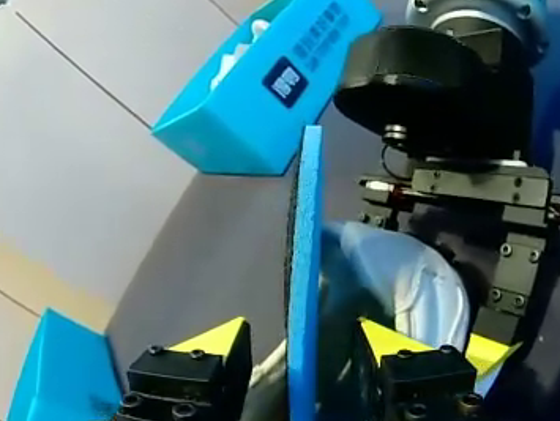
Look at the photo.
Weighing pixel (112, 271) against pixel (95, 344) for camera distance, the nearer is pixel (95, 344).
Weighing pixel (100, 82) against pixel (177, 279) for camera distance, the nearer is pixel (177, 279).
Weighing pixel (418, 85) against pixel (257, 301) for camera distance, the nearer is pixel (418, 85).
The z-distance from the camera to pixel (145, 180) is 149.1 cm.
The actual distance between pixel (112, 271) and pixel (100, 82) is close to 88.1 cm.
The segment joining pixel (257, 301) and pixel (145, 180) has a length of 133.5 cm.
